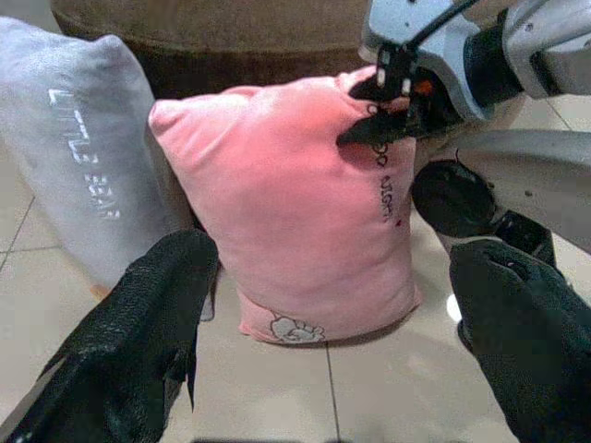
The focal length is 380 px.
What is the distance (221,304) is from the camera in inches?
25.13

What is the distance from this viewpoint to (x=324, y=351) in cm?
58.8

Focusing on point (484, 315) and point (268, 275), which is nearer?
point (484, 315)

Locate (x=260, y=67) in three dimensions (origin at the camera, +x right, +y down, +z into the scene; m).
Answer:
(-0.045, -0.171, 0.415)

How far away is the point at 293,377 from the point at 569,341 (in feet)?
1.799

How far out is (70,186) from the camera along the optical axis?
0.418 metres

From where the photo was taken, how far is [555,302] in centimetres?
6.9

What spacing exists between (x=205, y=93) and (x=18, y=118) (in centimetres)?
19.4

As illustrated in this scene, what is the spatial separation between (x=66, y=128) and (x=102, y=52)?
0.084 metres

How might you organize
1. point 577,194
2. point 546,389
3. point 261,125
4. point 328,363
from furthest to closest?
1. point 328,363
2. point 261,125
3. point 577,194
4. point 546,389

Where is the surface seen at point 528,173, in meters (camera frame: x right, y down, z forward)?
(0.194, -0.041, 0.321)

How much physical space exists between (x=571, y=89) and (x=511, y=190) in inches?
5.29

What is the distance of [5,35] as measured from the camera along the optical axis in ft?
1.290

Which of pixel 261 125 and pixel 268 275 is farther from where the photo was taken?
pixel 268 275

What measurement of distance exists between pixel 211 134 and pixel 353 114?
0.459 ft

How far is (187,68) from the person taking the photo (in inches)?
16.72

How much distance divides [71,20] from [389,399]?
2.154 feet

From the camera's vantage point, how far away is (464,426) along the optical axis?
523mm

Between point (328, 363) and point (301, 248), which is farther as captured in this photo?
point (328, 363)

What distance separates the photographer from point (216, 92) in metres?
0.445

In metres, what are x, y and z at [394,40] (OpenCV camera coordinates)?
(0.060, -0.118, 0.243)

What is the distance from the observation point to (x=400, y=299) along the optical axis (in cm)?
54.1

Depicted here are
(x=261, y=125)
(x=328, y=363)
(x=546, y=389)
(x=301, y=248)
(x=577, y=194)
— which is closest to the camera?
(x=546, y=389)
